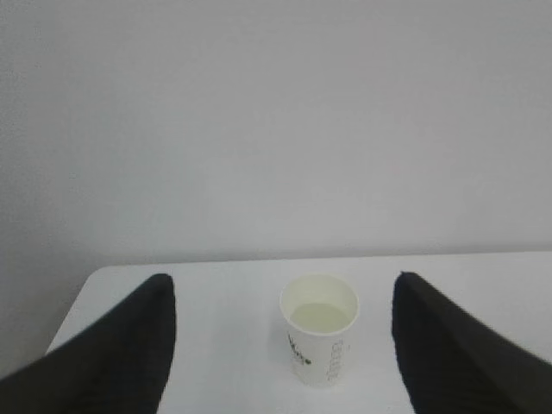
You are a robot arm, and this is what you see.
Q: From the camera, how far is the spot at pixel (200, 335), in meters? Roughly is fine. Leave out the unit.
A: 0.56
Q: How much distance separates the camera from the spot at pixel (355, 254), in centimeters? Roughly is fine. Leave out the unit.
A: 70
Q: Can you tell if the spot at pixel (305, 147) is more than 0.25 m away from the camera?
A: Yes
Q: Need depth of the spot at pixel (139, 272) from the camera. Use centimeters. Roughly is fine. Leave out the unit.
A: 67
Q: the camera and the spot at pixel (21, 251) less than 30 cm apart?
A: No
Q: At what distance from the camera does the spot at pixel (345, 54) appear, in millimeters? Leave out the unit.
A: 506
